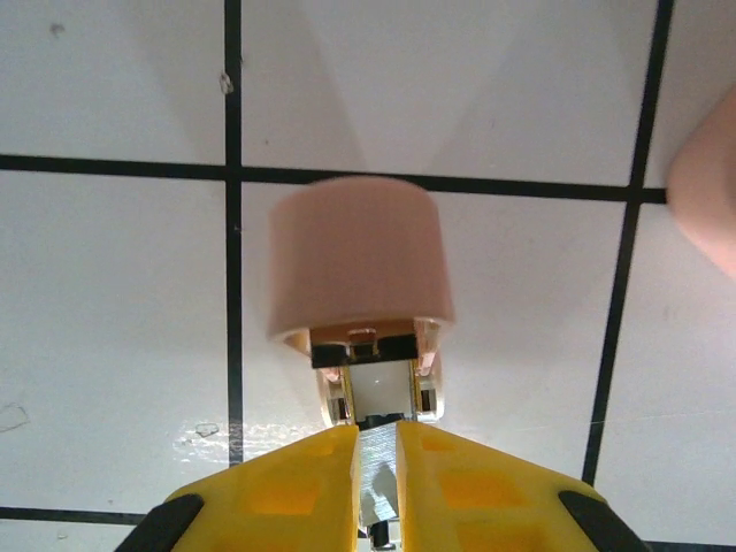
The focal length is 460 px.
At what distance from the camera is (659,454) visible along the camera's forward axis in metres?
0.126

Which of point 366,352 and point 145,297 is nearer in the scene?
point 366,352

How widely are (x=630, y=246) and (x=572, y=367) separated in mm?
35

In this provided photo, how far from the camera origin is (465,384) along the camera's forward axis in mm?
122

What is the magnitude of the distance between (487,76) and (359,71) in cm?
3.0

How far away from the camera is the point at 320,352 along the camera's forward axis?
3.80 inches

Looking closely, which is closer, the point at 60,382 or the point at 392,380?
the point at 392,380

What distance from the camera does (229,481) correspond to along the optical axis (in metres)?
0.068

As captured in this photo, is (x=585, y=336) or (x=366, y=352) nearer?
(x=366, y=352)

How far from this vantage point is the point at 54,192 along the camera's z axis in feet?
0.372

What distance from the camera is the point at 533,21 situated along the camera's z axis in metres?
0.104

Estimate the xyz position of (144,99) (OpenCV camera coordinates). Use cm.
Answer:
(-5.4, -4.4, 10.9)

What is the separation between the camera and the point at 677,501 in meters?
0.129

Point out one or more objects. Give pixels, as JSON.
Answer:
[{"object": "pale pink mini stapler", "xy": [359, 270]}]

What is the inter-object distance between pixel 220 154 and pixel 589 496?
103 mm

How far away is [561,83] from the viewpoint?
4.22 inches

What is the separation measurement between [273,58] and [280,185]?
0.097ft

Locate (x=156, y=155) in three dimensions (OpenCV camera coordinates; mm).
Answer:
(-52, -31, 111)
